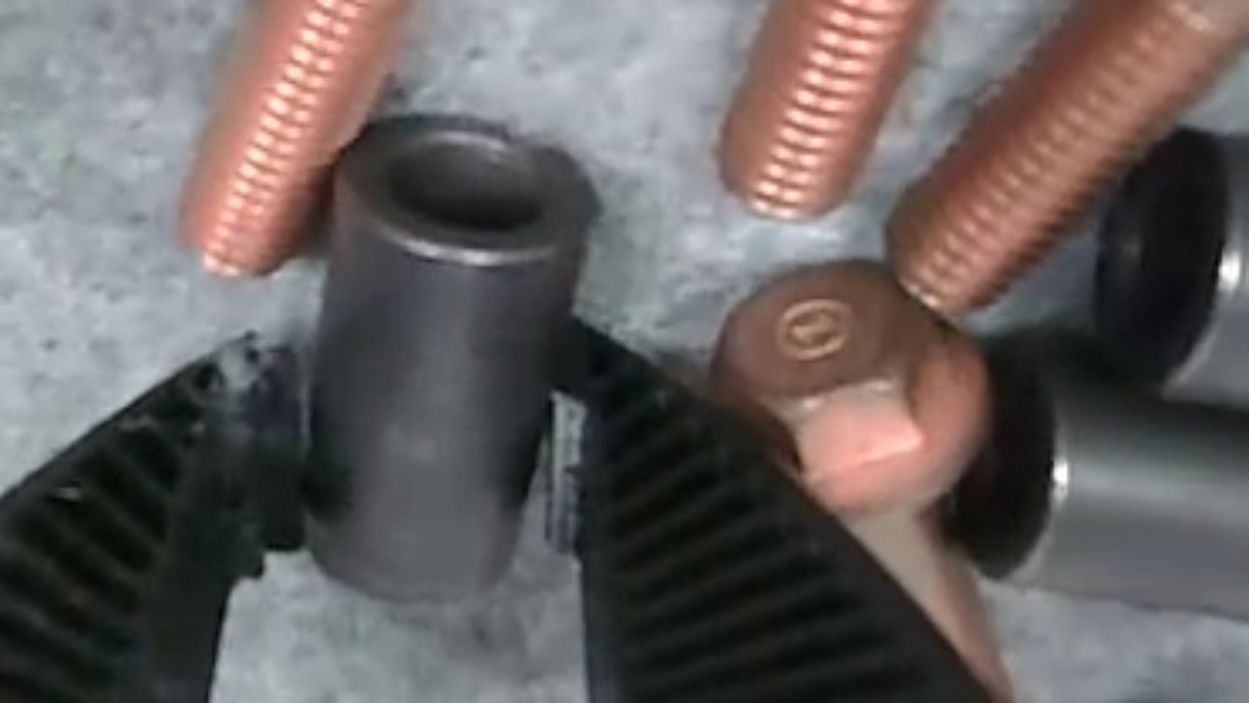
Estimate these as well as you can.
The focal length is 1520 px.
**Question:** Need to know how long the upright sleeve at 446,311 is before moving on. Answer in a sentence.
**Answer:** Tip to tip, the upright sleeve at 446,311 measures about 4.1 cm.

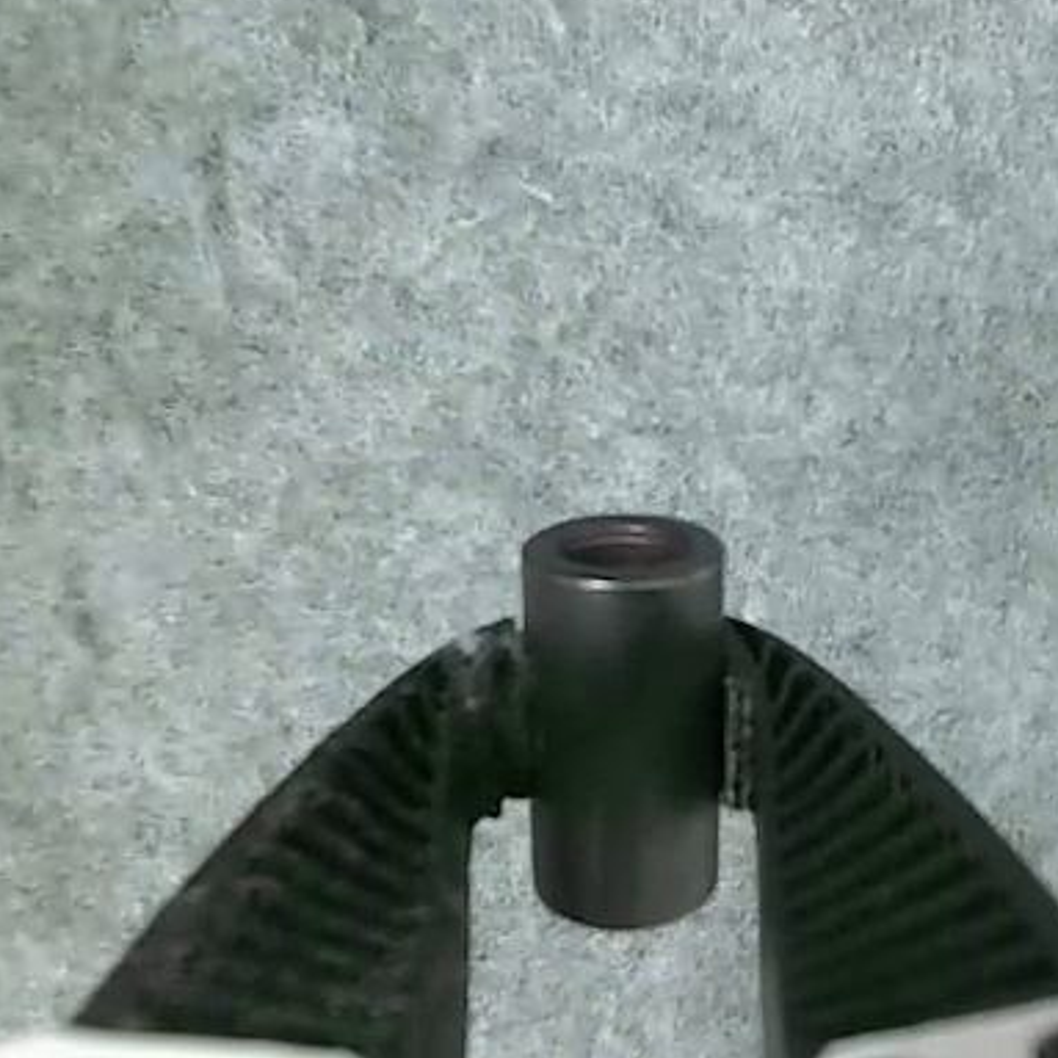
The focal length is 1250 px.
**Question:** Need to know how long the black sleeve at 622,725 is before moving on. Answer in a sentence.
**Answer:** Tip to tip, the black sleeve at 622,725 measures about 4.3 cm.

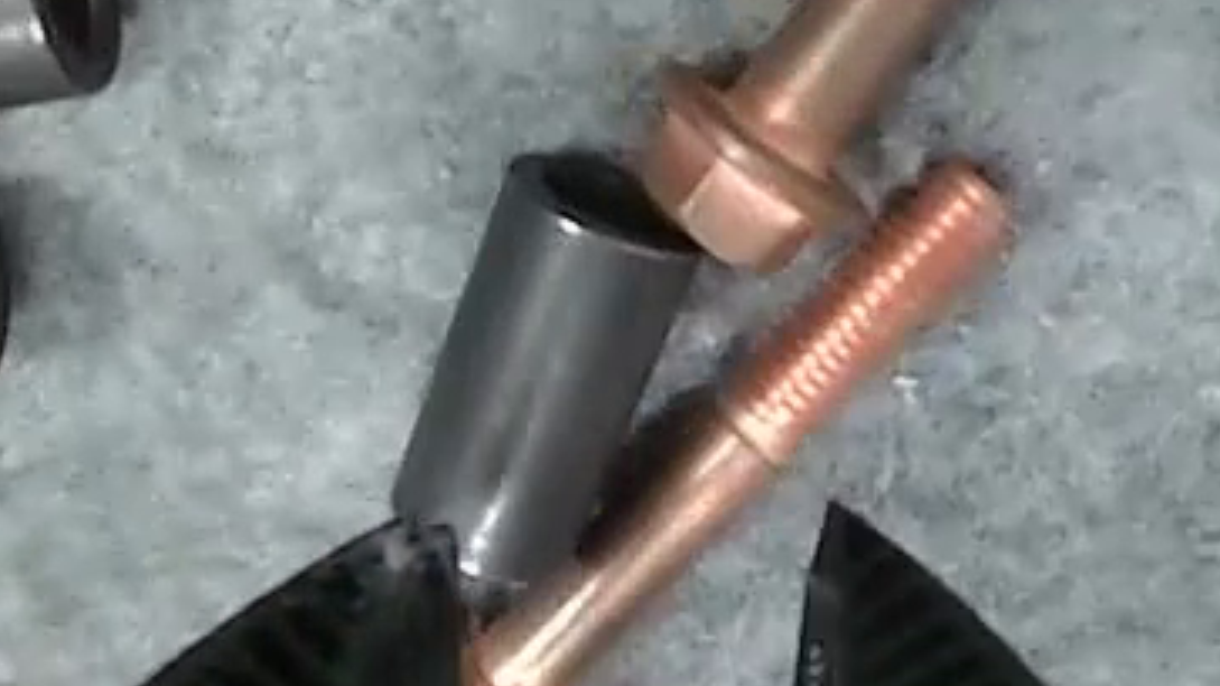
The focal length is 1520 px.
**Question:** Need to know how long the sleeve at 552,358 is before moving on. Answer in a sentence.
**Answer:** Tip to tip, the sleeve at 552,358 measures about 4.0 cm.

